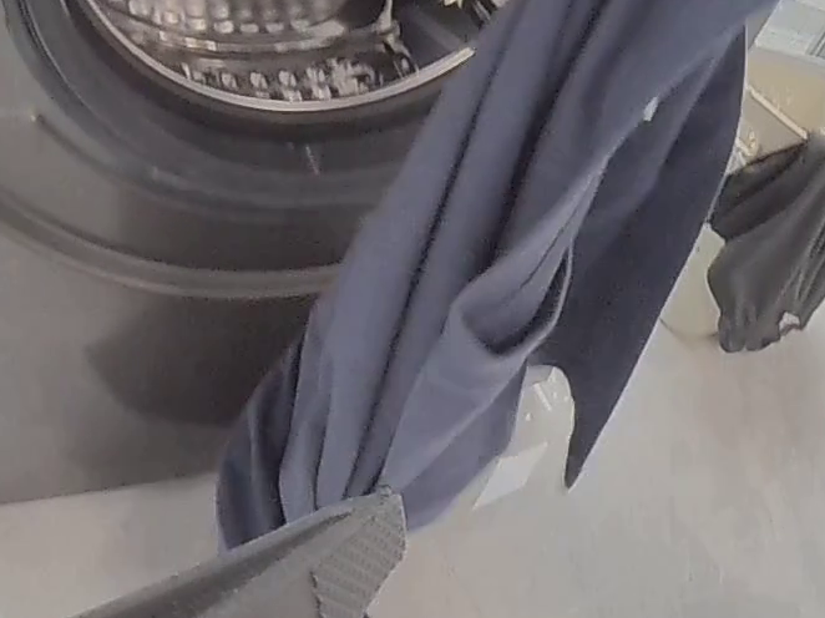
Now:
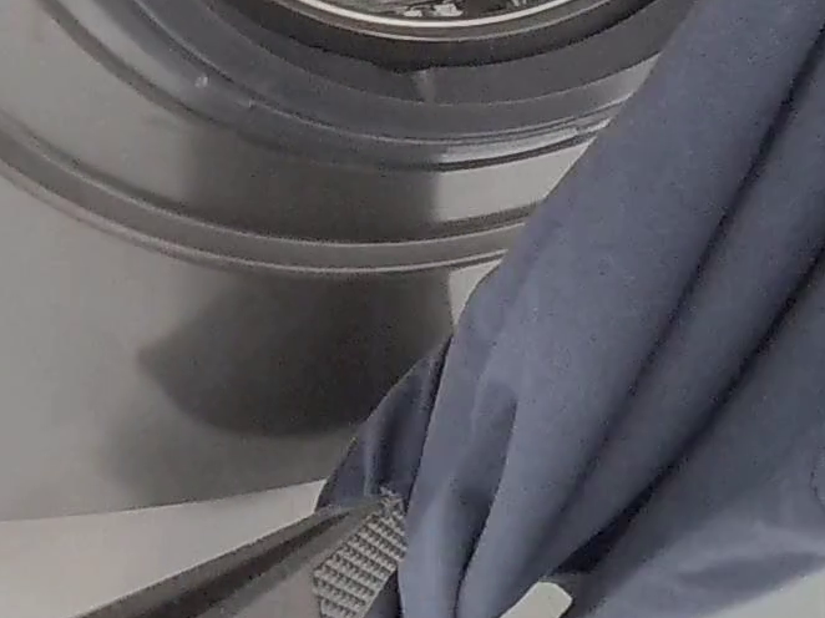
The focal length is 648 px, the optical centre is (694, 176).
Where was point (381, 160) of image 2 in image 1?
[279, 215]
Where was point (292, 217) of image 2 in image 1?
[218, 256]
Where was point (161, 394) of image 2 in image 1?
[114, 398]
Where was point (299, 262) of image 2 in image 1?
[225, 288]
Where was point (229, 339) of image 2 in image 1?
[176, 347]
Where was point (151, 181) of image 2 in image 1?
[118, 237]
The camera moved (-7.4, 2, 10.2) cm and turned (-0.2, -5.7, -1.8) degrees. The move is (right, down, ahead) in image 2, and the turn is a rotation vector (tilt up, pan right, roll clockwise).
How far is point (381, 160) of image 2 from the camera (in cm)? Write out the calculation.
In image 1: (279, 215)
Lens distortion: too large to triangulate
Estimated depth ≈ 24.5 cm
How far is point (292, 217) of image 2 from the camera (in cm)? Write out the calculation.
In image 1: (218, 256)
Lens distortion: too large to triangulate
Estimated depth ≈ 23.9 cm
